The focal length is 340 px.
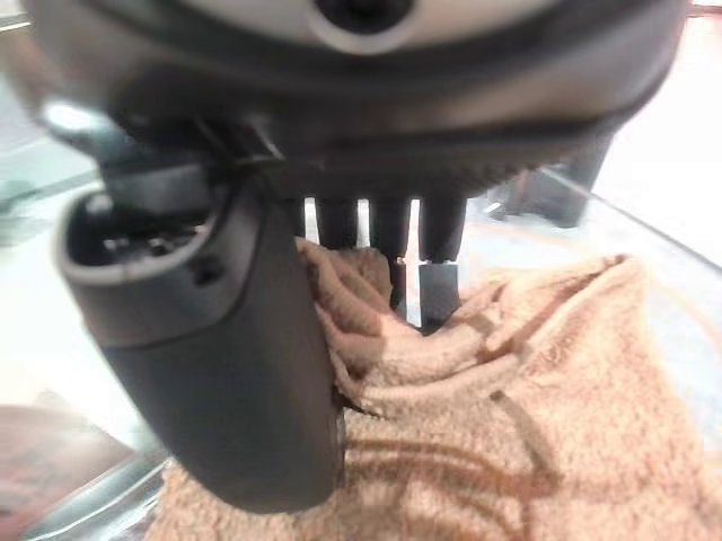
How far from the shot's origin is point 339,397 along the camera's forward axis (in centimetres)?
9.5

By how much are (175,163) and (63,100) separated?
0.01m

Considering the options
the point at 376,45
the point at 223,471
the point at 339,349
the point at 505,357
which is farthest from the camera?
the point at 505,357

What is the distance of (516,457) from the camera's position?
11.6 cm

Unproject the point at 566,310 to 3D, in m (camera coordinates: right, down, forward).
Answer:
(0.089, 0.013, 0.147)

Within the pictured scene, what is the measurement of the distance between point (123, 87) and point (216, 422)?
4.9cm

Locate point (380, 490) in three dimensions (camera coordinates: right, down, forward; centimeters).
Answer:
(0.7, 6.7, 10.9)

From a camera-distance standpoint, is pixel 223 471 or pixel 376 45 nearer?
pixel 376 45

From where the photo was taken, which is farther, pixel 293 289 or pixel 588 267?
pixel 588 267

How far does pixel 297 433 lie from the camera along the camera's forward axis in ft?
0.22

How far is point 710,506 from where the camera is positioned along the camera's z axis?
0.11 meters

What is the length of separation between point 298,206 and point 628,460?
0.14 metres

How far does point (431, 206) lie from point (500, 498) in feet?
0.32

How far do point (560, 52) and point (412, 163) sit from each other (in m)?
0.03

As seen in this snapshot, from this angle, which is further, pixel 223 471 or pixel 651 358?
pixel 651 358

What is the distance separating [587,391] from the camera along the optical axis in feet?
0.43

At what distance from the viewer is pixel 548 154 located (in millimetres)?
59

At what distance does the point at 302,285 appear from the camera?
67mm

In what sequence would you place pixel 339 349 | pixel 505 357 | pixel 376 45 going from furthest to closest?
pixel 505 357, pixel 339 349, pixel 376 45

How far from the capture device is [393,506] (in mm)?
107

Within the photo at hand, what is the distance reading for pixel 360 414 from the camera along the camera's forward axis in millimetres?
116

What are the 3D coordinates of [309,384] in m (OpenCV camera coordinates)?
(-0.010, 0.021, 0.069)

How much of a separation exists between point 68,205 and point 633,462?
0.17 meters
